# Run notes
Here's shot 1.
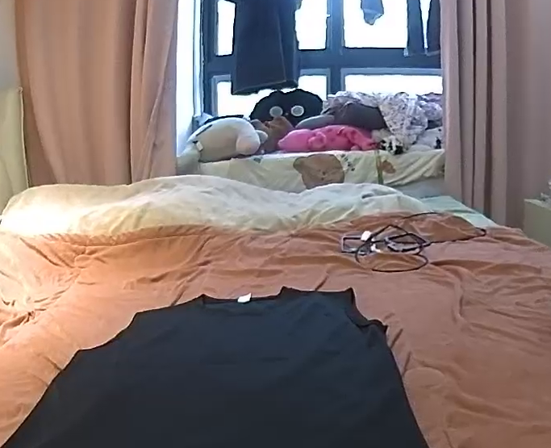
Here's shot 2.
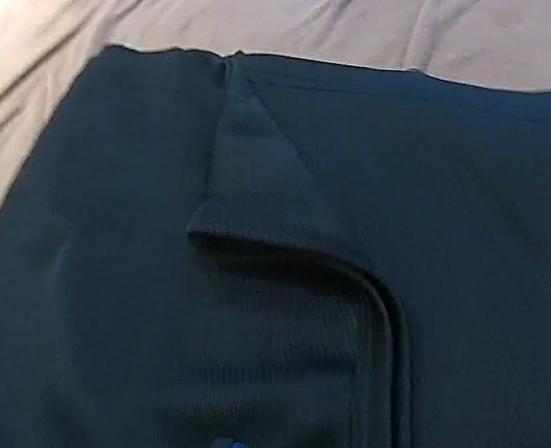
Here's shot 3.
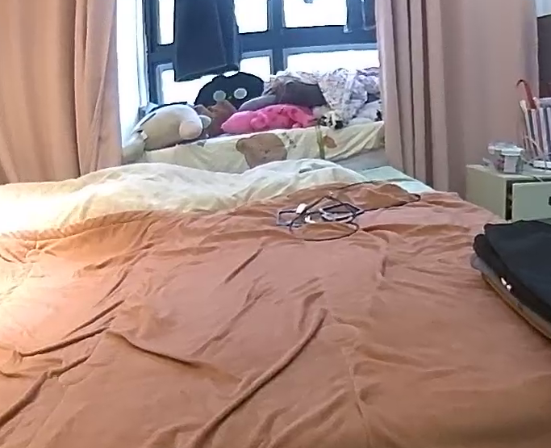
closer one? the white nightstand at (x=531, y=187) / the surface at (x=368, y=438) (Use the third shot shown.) The surface at (x=368, y=438) is in front.
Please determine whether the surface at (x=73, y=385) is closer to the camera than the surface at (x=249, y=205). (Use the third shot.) yes
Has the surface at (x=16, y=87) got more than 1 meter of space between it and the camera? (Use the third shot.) yes
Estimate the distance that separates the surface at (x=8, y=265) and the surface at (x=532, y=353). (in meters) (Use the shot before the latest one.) Close to 0.22 meters.
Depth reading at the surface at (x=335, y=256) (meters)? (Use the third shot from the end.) Somewhere near 1.18 meters.
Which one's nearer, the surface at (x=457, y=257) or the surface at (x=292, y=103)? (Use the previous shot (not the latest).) Closer: the surface at (x=457, y=257)
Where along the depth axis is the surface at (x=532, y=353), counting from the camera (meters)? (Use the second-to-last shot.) It's roughly 0.14 meters from the lens.
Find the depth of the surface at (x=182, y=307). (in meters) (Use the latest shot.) Looks like 0.77 meters.
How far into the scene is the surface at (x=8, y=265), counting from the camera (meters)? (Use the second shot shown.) It's roughly 0.22 meters from the lens.
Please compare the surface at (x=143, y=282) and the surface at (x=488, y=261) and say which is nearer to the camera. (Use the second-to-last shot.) The surface at (x=488, y=261) is the nearer one.
